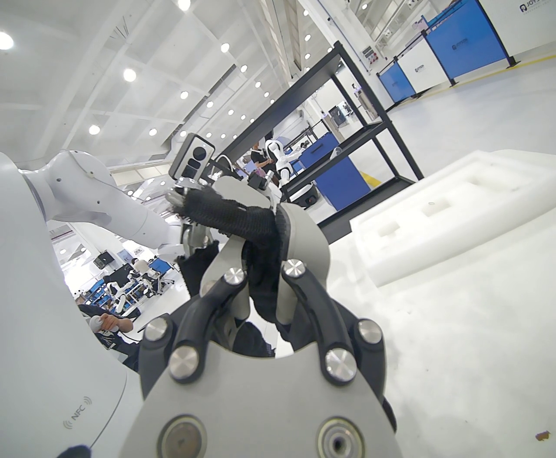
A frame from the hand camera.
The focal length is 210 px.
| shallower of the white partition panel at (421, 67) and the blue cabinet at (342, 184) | blue cabinet |
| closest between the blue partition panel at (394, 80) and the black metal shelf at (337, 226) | black metal shelf |
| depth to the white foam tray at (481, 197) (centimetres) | 31 |
